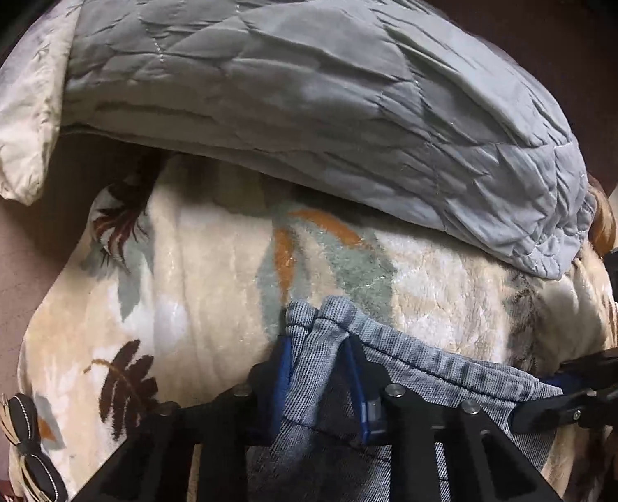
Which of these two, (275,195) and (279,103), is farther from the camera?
(275,195)

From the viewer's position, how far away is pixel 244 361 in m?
0.121

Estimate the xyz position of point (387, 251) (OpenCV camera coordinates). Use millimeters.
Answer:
(48, 0, 150)

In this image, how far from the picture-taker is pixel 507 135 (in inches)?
3.40

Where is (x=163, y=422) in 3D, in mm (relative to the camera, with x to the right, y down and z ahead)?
(-47, 53, 56)

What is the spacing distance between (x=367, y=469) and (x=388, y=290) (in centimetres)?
9.8

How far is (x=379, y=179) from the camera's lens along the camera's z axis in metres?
0.125

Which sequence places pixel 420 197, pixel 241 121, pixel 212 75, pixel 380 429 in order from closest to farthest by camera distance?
pixel 380 429, pixel 212 75, pixel 241 121, pixel 420 197

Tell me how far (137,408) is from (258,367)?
9.7cm

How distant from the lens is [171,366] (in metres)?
0.112

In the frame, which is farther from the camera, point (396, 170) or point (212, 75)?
point (396, 170)

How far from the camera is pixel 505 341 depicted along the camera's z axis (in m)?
0.118

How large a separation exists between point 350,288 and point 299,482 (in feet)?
0.354

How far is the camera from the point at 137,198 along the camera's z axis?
0.155 metres

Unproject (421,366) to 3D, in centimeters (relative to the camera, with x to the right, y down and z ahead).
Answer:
(5.5, 5.6, 10.5)

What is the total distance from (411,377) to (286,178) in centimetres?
12.6

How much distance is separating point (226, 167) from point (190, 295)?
101 mm

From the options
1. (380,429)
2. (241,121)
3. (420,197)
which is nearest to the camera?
(380,429)

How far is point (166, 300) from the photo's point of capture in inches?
4.93

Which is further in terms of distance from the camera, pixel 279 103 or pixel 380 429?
pixel 279 103

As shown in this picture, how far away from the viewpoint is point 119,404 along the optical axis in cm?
10.2

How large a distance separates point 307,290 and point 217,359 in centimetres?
6.4

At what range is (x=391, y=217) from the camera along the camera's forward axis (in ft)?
0.526
